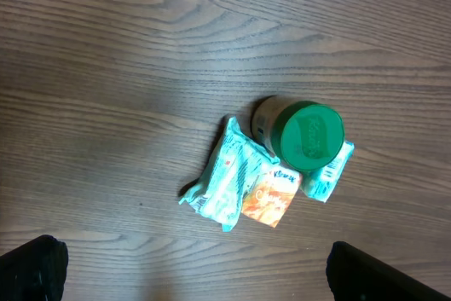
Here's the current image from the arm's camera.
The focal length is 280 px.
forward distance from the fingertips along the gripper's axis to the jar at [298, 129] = 0.17 m.
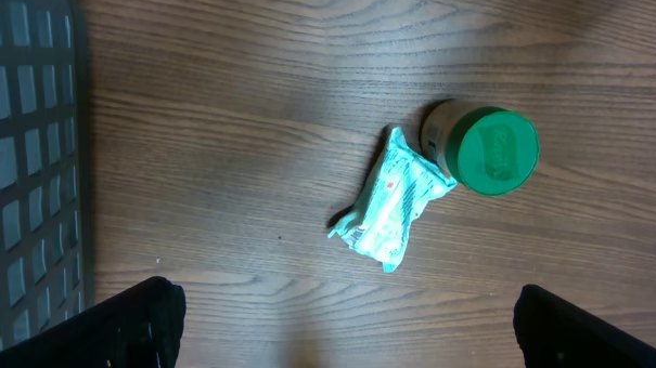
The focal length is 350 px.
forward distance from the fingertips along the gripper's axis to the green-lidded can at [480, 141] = 0.17 m.
